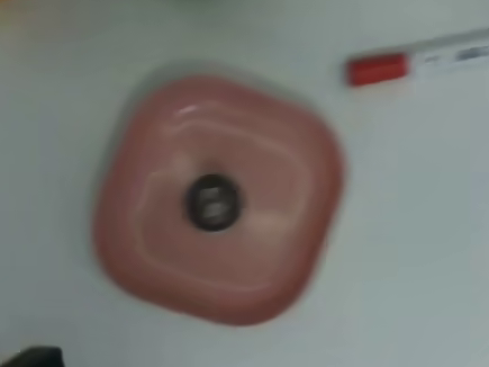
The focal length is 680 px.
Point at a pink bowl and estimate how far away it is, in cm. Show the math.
Pixel: (225, 181)
Opposite edges: (179, 311), (256, 91)
Span in the image = sqrt((256 - 179)^2 + (311 - 91)^2) = 233 px
True span ≈ 13.8 cm
Distance = focal length * true span / span in the image = 680 * 13.8 / 233 = 40.3 cm
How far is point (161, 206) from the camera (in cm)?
39.9
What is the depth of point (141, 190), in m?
0.399
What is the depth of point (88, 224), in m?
0.395
